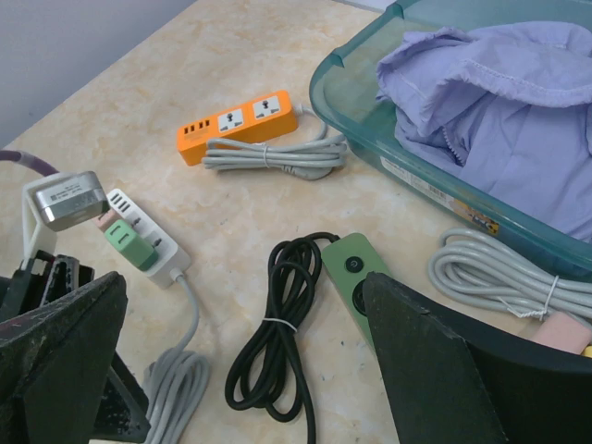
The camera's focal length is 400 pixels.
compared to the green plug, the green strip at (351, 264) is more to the right in this shot.
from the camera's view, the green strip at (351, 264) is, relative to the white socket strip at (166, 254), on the right.
